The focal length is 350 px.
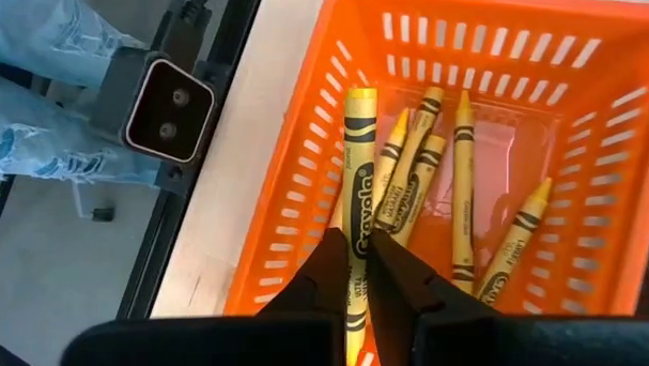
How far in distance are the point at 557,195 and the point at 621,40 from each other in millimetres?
59

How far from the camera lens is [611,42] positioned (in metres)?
0.11

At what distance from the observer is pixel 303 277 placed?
72 millimetres

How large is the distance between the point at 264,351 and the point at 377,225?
0.13 meters

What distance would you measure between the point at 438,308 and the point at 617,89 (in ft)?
0.35

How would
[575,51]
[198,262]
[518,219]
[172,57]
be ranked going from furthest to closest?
[198,262] > [172,57] > [518,219] > [575,51]

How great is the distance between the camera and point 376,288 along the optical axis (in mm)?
84

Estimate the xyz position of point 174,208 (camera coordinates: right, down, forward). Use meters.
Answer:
(-0.086, 0.015, 0.200)

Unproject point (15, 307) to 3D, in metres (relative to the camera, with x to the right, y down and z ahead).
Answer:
(-0.998, 0.402, 1.120)

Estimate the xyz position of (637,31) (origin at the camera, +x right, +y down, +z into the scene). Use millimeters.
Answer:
(93, -45, 101)

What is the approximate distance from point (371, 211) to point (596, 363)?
6.5 centimetres

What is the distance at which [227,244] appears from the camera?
0.19m

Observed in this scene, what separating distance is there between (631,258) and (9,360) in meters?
1.55

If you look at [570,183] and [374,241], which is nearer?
[374,241]

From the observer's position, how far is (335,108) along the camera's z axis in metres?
0.15

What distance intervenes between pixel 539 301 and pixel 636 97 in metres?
0.08

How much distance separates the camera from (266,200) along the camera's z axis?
0.12m

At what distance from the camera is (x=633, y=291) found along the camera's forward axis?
0.09 m

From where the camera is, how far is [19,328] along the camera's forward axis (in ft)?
3.62

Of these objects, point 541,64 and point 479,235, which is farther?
point 479,235

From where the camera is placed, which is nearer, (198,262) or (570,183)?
(570,183)

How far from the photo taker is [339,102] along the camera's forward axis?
0.495 ft

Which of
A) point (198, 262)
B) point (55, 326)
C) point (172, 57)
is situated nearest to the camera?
point (172, 57)
